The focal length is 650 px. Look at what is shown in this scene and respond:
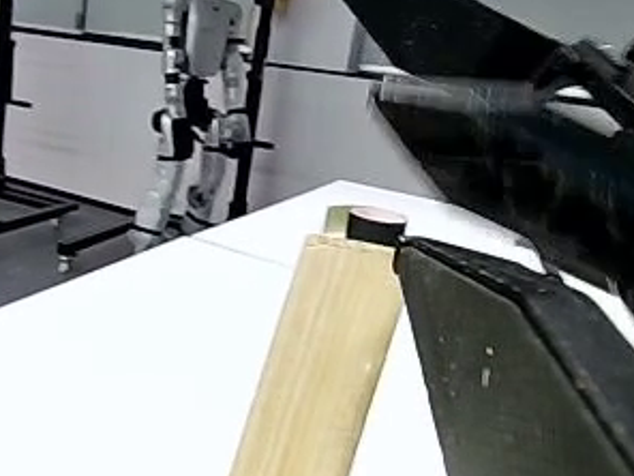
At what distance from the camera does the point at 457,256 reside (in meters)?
0.090

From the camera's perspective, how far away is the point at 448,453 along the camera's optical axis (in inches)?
3.48

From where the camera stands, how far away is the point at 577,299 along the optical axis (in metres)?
0.077

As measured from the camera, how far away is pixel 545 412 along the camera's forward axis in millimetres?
68

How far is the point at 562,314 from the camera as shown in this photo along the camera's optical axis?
0.073 m

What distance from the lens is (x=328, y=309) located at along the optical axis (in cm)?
13.3

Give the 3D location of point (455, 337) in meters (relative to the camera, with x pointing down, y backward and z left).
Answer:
(0.012, -0.086, -0.017)

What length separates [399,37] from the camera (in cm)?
20.5

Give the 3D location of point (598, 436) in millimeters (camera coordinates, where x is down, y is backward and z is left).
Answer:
(17, -62, -23)

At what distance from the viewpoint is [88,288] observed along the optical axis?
0.673 meters

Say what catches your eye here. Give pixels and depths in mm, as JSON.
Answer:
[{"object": "leg", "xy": [292, 474], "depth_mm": 138}]
